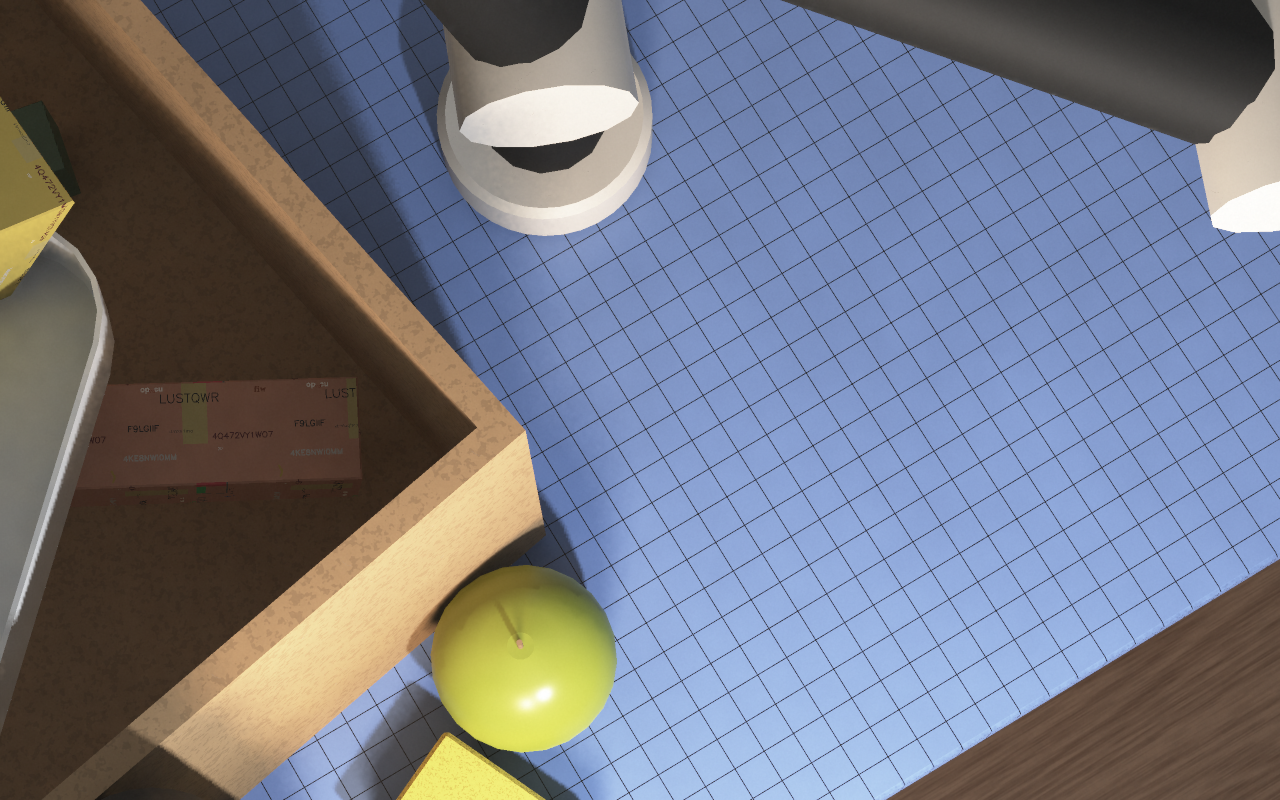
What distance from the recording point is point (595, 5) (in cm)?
123.9

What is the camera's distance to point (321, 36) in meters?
1.422

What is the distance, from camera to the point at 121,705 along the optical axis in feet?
4.430

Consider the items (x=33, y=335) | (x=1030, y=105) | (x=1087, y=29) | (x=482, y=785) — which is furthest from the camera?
(x=1030, y=105)

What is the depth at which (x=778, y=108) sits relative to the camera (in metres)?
1.413

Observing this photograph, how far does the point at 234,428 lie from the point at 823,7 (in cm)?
37.1

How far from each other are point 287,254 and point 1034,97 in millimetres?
362

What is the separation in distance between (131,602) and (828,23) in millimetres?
415

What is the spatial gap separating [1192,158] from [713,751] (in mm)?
351

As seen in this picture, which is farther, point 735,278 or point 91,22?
point 735,278

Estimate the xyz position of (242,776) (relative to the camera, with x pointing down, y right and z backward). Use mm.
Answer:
(160, -169, -1303)

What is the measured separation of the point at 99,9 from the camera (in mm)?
1209

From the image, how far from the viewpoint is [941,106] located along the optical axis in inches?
55.62

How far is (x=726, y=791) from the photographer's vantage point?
1343 millimetres

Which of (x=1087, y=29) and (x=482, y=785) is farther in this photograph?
(x=482, y=785)

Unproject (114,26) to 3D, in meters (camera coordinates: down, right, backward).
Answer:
(-0.147, -0.207, -1.208)

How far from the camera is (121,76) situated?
133.4cm

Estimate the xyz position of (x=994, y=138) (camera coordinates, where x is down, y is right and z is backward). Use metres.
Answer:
(-0.120, 0.163, -1.409)

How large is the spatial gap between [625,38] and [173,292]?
265mm

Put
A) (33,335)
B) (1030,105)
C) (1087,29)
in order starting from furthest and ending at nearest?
(1030,105) → (33,335) → (1087,29)

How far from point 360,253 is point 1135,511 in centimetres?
39.9

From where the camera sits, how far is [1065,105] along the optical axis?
55.61 inches
